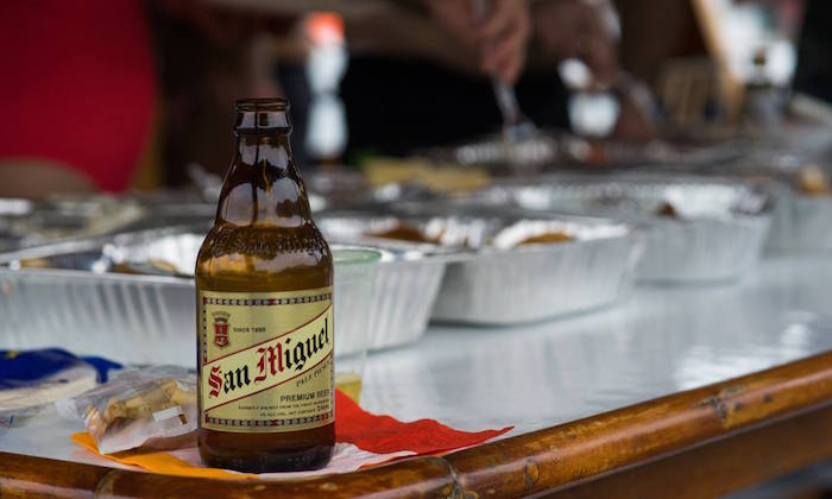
width (the brown beer bottle) (inches) = 2.6
the brown beer bottle long side (inches) = 7.3
the clear plastic bag camera range (inches) = 36.6
